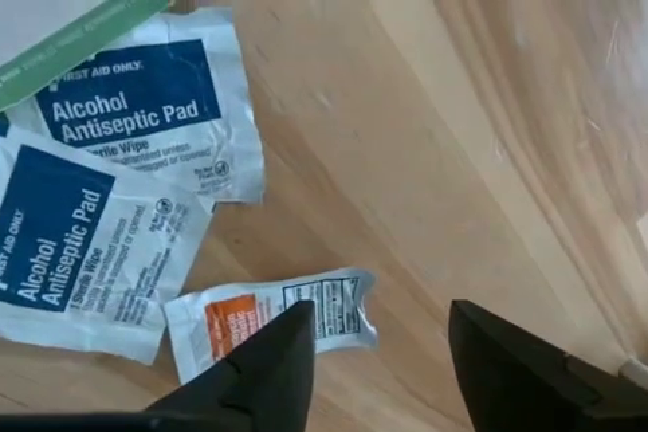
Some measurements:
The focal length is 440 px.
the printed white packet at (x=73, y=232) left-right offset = left: 73 millimetres
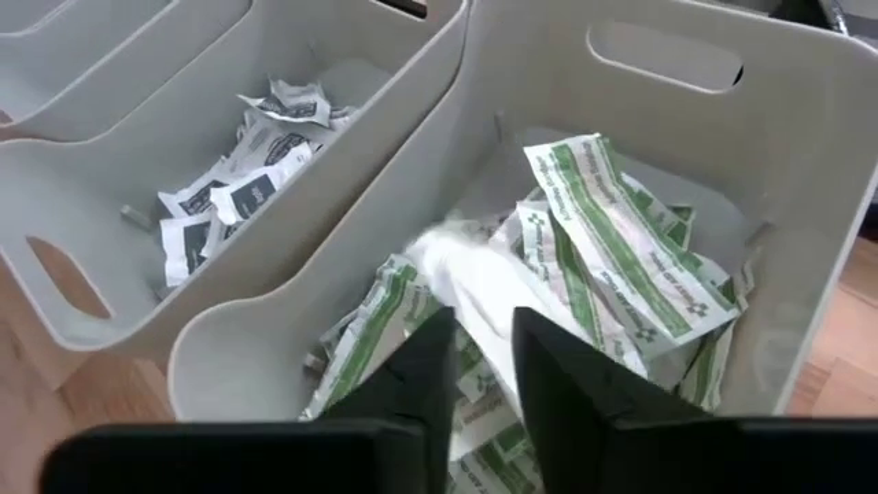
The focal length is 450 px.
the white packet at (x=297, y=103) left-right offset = left: 95 millimetres
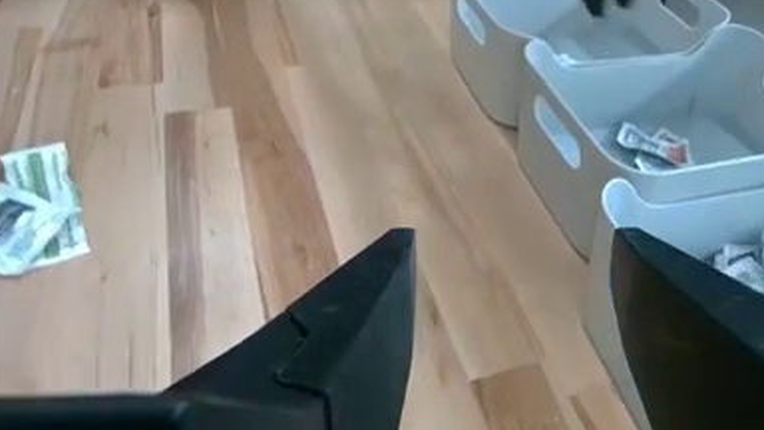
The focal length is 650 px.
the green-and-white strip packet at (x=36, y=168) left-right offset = left: 263 millimetres
